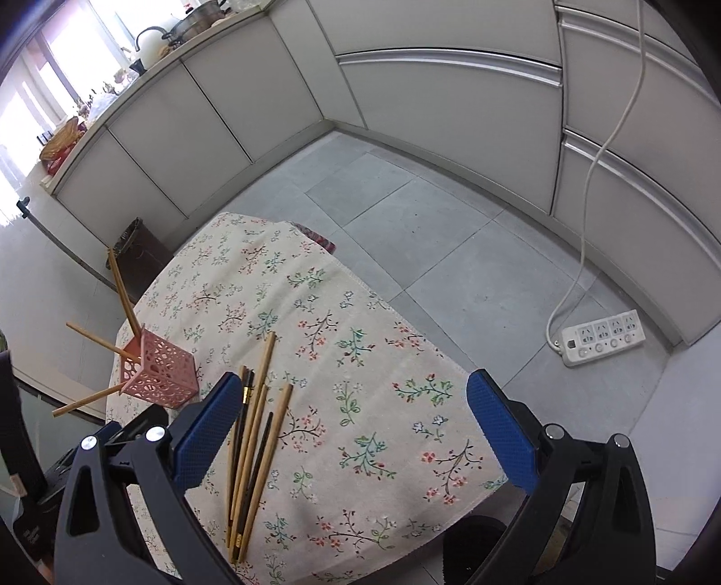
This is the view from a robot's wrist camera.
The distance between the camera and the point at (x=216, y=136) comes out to 37in.
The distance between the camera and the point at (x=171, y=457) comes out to 2in.
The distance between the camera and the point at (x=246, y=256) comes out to 17in.
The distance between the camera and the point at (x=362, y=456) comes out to 9in.
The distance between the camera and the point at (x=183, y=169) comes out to 37in.
